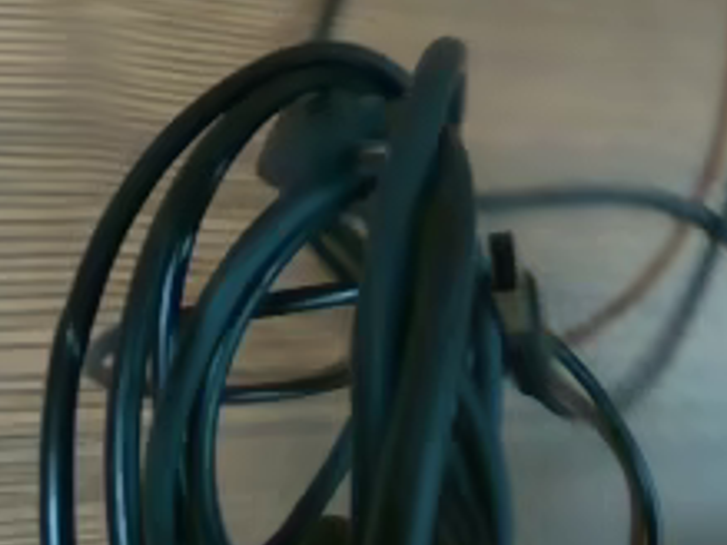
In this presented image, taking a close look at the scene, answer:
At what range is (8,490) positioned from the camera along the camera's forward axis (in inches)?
8.13

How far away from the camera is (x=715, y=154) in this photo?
0.266 metres

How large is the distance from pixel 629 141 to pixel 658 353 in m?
0.051

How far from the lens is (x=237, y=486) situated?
0.222 meters

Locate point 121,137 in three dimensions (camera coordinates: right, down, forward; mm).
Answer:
(-48, -27, 215)

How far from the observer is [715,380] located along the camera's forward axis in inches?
10.37

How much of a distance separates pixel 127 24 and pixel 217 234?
4.6cm

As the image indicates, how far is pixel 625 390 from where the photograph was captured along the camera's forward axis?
25.4 cm

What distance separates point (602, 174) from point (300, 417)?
9.2 cm

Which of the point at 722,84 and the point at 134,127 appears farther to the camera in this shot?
the point at 722,84

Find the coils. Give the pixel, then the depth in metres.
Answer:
(270, 357), 0.224 metres

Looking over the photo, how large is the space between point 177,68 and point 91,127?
21mm

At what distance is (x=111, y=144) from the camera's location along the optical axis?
21.4 centimetres

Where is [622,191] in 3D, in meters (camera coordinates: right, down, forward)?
(0.062, -0.020, 0.256)

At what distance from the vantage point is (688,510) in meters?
0.259

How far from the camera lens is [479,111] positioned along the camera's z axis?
243 millimetres
